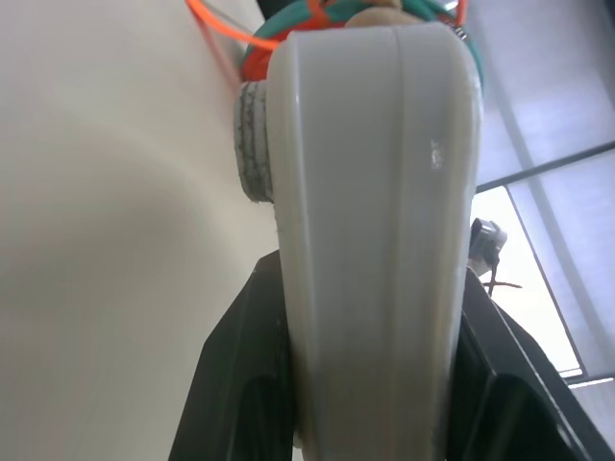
Prompt: How far into the scene is the box at pixel (374, 240), counting from the camera? Answer in a sentence.
Response: The box at pixel (374, 240) appears at a camera distance of 58 mm.

Prompt: Work out how far point (293, 312) is from the camera's viewpoint. Answer in a sentence.
Response: Point (293, 312) lies at roughly 61 mm from the camera.

Prompt: Compute the depth of point (371, 390) in camera coordinates. Answer in a sentence.
Response: Point (371, 390) sits 61 mm from the camera.

Prompt: Is point (327, 134) in excess of 100 mm from the lens?
Response: no

Prompt: How far away does point (364, 423) sit from the point where this was shot? Answer in a sentence.
Response: Looking through the camera, point (364, 423) is about 63 mm away.

Prompt: Depth reading at point (339, 395)? Answer in a sentence.
Response: The range from the camera to point (339, 395) is 62 mm.

Prompt: Range to point (256, 166)? Answer in a sentence.
Response: From where the picture was taken, point (256, 166) is about 65 mm away.

